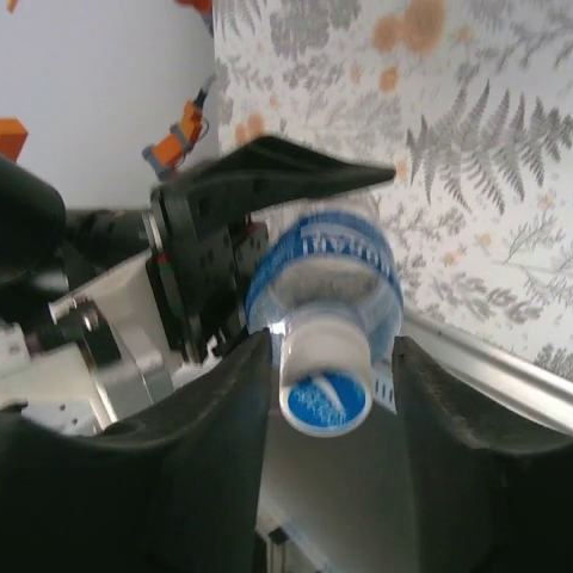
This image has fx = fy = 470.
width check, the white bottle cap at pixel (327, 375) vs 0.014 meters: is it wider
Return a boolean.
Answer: true
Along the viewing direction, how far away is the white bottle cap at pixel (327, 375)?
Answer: 14.0 centimeters
